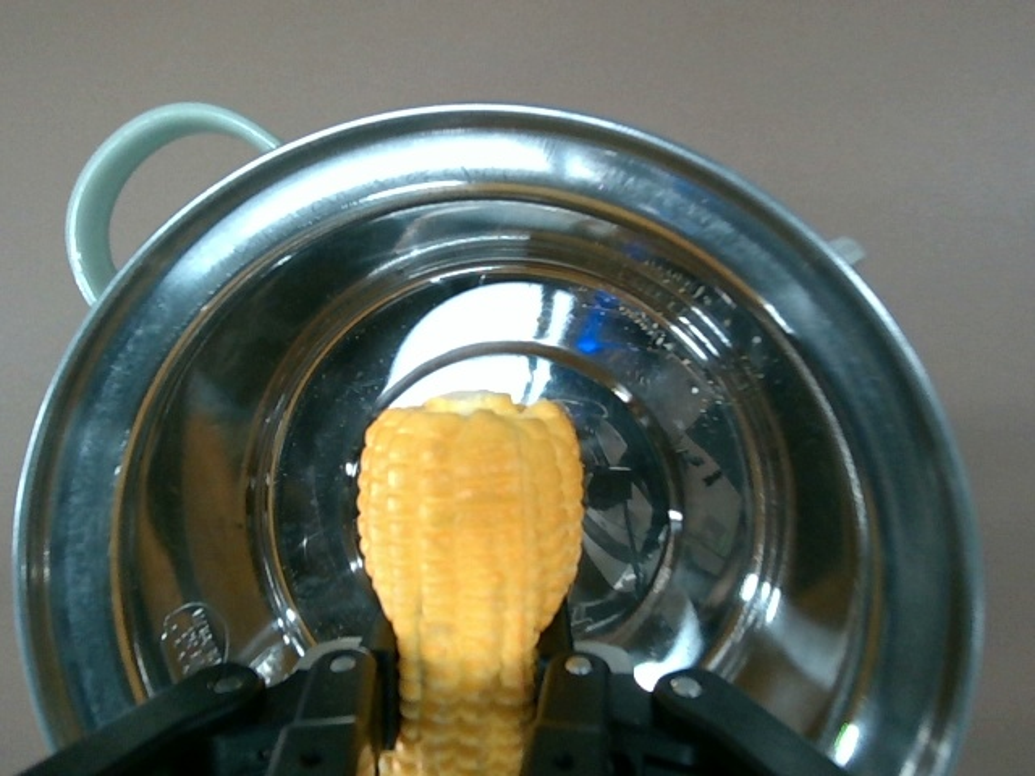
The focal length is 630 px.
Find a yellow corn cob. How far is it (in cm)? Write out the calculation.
Location: (469, 476)
Endpoints: (374, 584), (570, 584)
Apparent size = 570 - 374 = 196 px
Actual size ≈ 4.1 cm
Distance = focal length · actual size / apparent size = 630 · 4.1 / 196 = 13.2 cm
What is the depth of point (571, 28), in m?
0.279
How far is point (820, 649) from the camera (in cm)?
18.0
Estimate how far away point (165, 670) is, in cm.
18.7
